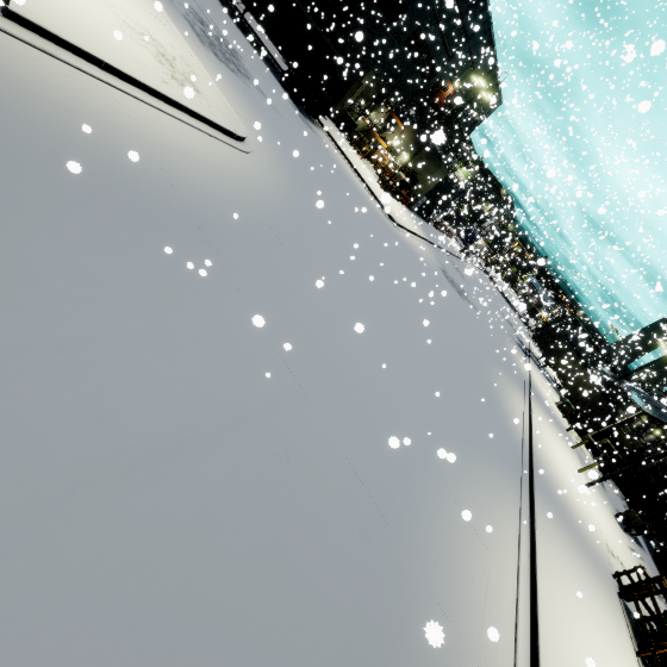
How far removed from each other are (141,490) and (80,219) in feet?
13.4

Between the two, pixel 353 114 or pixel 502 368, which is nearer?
pixel 502 368

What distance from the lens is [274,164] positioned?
1461 cm

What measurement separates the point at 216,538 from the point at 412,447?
5.91 m

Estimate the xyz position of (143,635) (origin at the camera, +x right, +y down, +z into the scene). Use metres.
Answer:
(-1.66, 2.64, 3.23)

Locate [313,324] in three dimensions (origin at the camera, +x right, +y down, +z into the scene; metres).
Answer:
(-0.46, -0.19, 9.17)

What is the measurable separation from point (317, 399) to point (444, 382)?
8.22m

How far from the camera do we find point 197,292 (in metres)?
6.66

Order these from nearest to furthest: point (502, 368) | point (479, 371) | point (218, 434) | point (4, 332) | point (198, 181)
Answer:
1. point (4, 332)
2. point (218, 434)
3. point (198, 181)
4. point (479, 371)
5. point (502, 368)

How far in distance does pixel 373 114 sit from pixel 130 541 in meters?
40.5

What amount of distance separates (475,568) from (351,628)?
173 inches

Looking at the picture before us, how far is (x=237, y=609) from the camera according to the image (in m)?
3.92

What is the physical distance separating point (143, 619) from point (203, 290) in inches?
192

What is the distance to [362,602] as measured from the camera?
5166 millimetres

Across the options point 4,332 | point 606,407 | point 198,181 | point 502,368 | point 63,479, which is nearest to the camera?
point 63,479

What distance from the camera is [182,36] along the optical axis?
15.7m

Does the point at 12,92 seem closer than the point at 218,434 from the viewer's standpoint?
No

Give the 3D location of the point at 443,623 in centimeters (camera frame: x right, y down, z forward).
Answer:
(185, 487, 613)

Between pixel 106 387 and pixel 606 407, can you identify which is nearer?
pixel 106 387

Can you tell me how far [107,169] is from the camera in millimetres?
6927

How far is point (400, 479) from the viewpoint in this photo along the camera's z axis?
785 cm

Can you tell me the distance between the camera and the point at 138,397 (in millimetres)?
4608

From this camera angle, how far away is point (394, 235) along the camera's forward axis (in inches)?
998
